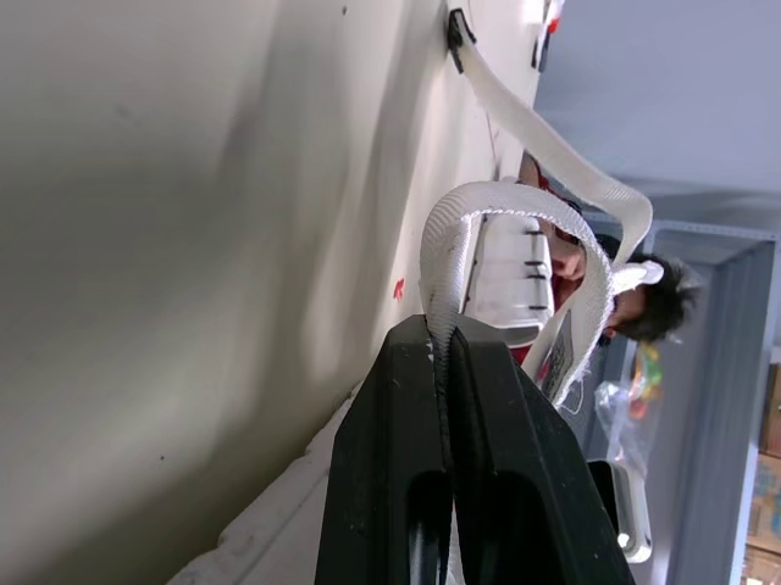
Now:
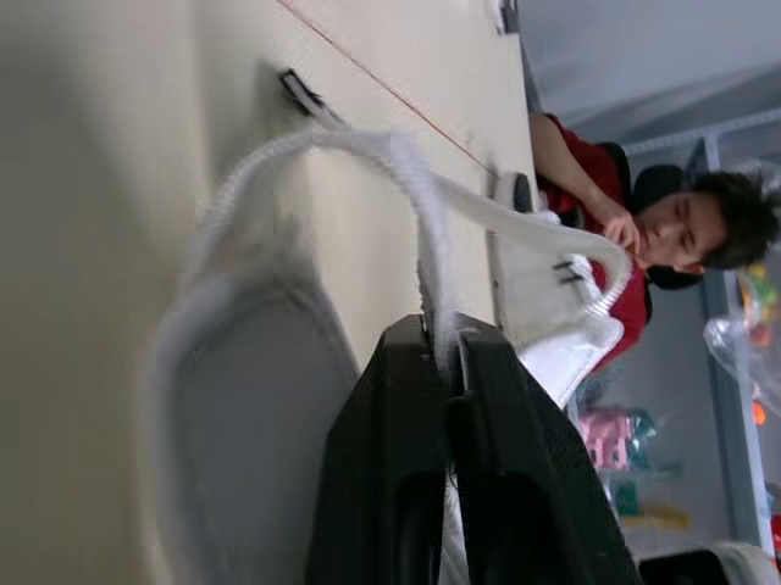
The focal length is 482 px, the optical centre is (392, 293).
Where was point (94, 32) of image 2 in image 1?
out of view
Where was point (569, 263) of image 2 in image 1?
[538, 263]
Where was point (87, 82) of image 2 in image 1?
out of view
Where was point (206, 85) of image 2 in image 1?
out of view
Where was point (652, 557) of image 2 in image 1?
hidden
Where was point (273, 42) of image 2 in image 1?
out of view
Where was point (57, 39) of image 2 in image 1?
out of view
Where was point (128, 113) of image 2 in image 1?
out of view
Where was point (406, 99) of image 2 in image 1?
hidden
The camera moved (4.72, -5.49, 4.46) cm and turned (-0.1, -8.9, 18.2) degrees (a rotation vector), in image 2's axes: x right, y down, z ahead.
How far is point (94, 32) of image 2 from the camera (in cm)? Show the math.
Match in image 1: out of view, so can't triangulate
Estimated depth ≈ 9.6 cm
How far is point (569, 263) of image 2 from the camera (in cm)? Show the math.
Match in image 1: (538, 263)
Lens distortion: small
Corrected for the turn = (538, 263) rotated by (0.1, 8.9, -18.2) degrees = (605, 201)
Parallax in y = 201 − 263 = -62 px
Pixels from centre = 201 − 293 = -92 px
Depth = (focal length × move down − pixels from centre × move ahead) ÷ parallax = (482 × (-5.49) − (-92) × 4.46) ÷ (-62) = (-2646.18 − (-410.32)) ÷ (-62) = -2235.86 ÷ (-62) = 36.1 cm
